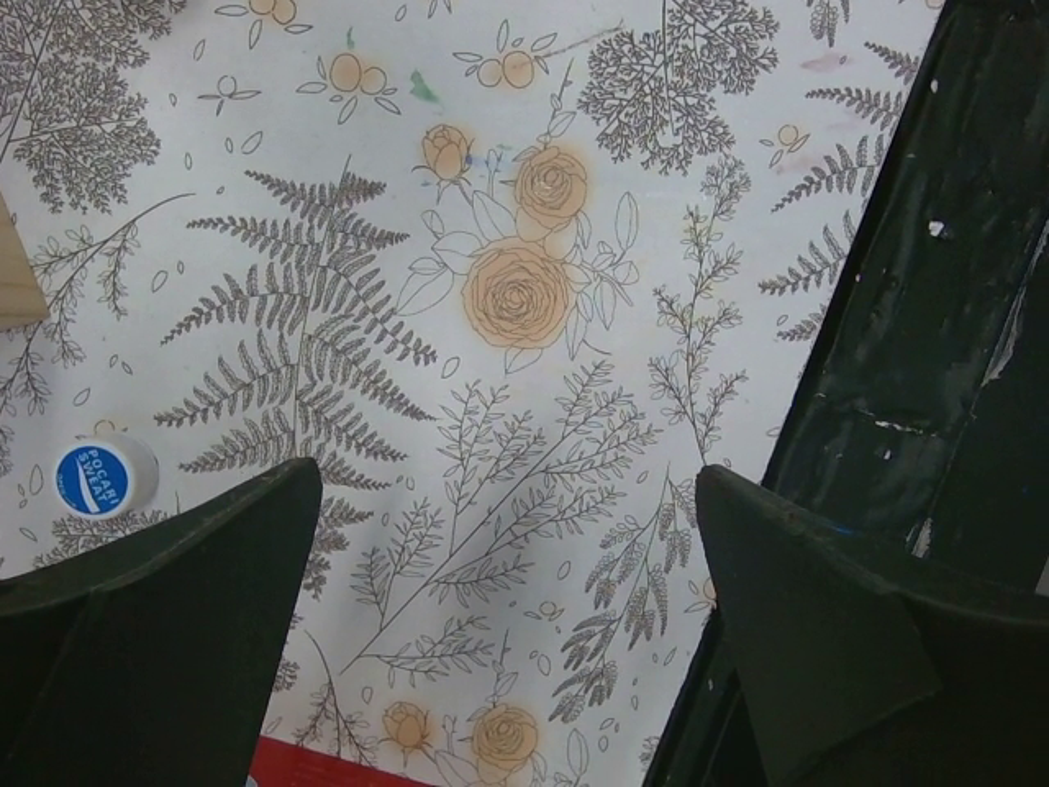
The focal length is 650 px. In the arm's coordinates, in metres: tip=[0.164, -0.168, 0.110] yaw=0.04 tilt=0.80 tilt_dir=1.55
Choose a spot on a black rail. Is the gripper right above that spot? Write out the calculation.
Black rail: at (917, 328)
Spot straight below the gripper: (493, 428)
Error right in the image ≈ 0.166 m
Error up in the image ≈ 0.037 m
Image right, in the arm's axes = (cos(yaw), sin(yaw)) = (cos(0.04), sin(0.04)) = (0.999, 0.040)
Image up, in the arm's axes = (-sin(yaw), cos(yaw)) = (-0.040, 0.999)
Move = error right × image right + error up × image up = 0.166 × (0.999, 0.040) + 0.037 × (-0.040, 0.999) = (0.164, 0.044) m
Goal = tip + move = (0.164, -0.168) + (0.164, 0.044) = (0.328, -0.124) m
Length of the move = √(0.164² + 0.044²) = 0.170 m
Lined up (within 0.02 m)? 0.170 ≥ 0.02, so no
